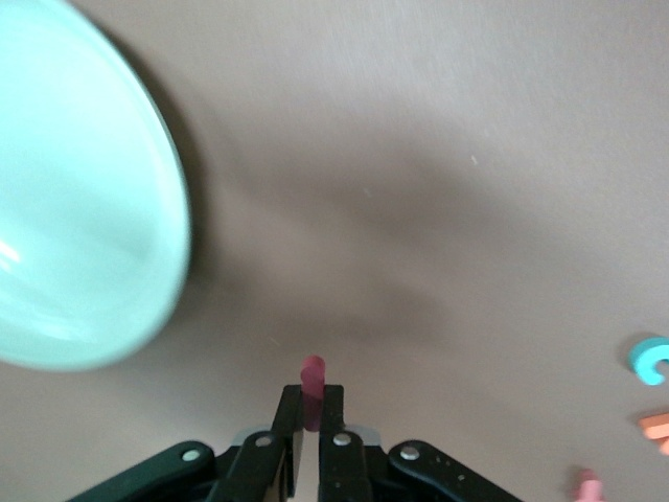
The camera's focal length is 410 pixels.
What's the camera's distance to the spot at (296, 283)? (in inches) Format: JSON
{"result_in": 8.7}
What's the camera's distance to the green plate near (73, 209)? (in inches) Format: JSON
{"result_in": 8.5}
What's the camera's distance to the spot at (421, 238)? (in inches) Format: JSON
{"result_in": 8.0}
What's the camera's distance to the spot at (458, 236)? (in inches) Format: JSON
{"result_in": 7.9}
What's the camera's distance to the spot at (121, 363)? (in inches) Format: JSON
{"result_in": 10.1}
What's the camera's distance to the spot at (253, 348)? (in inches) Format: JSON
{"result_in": 9.5}
